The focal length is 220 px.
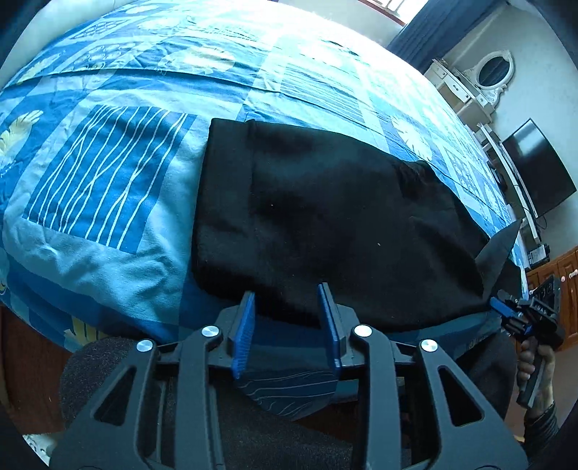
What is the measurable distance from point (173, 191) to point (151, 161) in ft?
0.138

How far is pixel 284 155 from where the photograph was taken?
0.180m

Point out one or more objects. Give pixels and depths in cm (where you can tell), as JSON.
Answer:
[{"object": "black pants", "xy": [325, 224], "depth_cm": 16.7}, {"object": "blue patterned bedspread", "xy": [108, 174], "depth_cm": 14.1}, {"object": "dark screen", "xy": [538, 170]}]

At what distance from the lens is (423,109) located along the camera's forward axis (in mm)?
557

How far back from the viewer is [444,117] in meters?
0.680

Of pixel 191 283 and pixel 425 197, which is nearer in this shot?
pixel 191 283

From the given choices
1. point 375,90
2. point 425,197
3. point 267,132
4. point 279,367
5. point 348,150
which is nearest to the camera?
point 279,367

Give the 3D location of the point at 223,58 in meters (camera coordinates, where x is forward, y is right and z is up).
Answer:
(0.274, -0.108, 0.292)

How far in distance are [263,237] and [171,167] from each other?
0.334ft

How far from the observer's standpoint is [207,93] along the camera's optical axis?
223mm

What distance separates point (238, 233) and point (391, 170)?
0.619 feet

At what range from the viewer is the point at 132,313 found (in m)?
0.114

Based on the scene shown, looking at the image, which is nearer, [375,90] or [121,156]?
[121,156]

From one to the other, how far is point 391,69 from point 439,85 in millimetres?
2171

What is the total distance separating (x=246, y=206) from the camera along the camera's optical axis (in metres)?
0.151

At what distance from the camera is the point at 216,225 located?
0.137 metres

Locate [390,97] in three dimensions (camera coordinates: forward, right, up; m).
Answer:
(0.455, 0.266, 0.354)

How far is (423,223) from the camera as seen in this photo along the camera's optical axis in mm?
224
